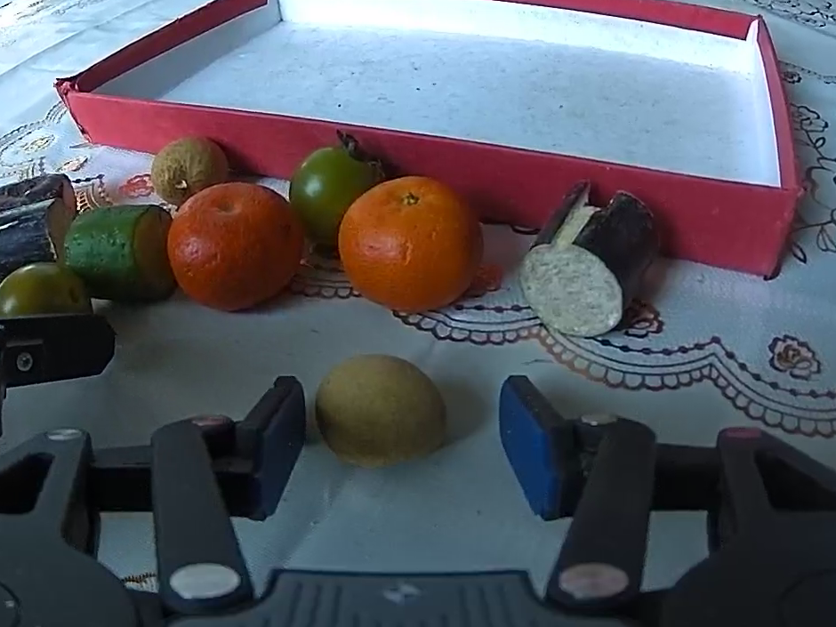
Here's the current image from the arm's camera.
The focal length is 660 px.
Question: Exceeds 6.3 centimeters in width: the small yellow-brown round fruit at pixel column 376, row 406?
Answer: no

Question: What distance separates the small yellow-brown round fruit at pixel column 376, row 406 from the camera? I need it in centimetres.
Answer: About 14.8 centimeters.

